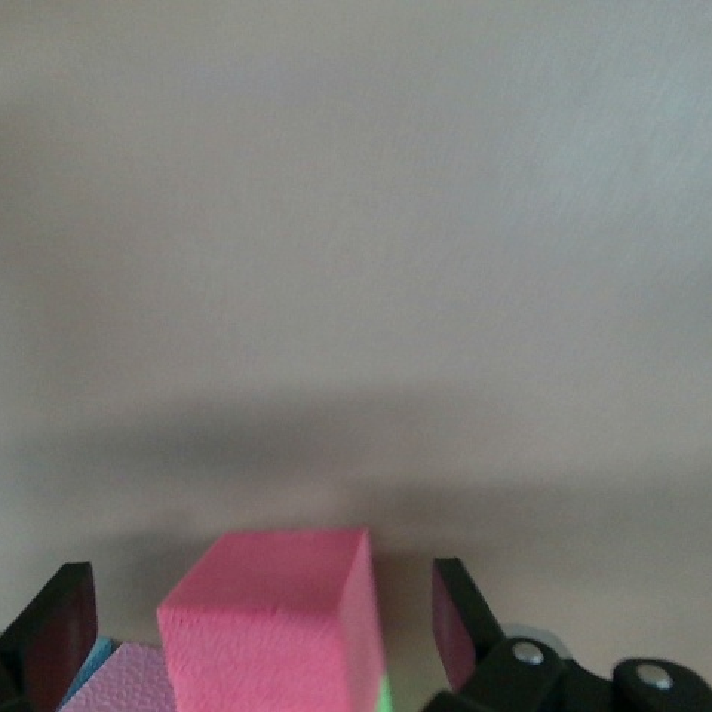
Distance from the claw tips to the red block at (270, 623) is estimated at 1.8 cm.
